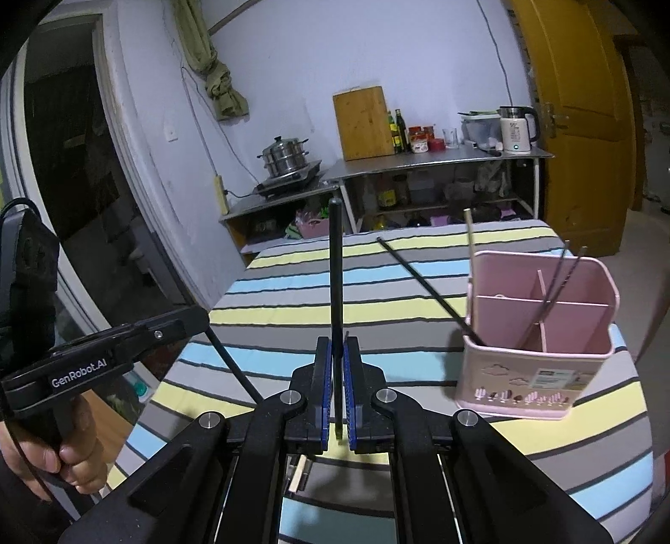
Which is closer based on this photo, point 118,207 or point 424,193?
point 424,193

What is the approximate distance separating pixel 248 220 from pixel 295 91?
901 millimetres

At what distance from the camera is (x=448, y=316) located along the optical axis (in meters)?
0.345

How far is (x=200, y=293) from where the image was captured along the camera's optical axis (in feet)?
4.472

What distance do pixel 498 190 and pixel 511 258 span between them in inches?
56.49

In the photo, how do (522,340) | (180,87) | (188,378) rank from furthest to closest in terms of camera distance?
(180,87) > (188,378) > (522,340)

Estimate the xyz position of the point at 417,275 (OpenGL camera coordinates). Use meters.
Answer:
(0.138, -0.006, -0.421)

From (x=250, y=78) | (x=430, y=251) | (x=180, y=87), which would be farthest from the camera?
(x=250, y=78)

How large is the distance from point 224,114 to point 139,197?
0.795 m

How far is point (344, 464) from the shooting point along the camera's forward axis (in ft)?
0.710

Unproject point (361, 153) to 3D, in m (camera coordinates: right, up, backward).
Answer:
(0.163, 0.722, -1.471)

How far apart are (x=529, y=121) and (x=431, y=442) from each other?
1391 mm

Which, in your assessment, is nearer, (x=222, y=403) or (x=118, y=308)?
(x=222, y=403)

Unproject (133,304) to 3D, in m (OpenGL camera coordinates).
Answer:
(-2.414, -0.368, -2.413)

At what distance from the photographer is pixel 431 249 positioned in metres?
0.502

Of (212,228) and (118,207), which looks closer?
(212,228)

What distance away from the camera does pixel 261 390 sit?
1.078ft

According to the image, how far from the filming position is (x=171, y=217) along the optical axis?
114.1 cm

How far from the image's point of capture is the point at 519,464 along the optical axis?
0.133 feet

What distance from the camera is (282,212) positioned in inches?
60.50

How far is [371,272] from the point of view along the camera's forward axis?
49.8 centimetres

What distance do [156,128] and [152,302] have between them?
1.973 metres

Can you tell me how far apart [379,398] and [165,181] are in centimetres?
140.6
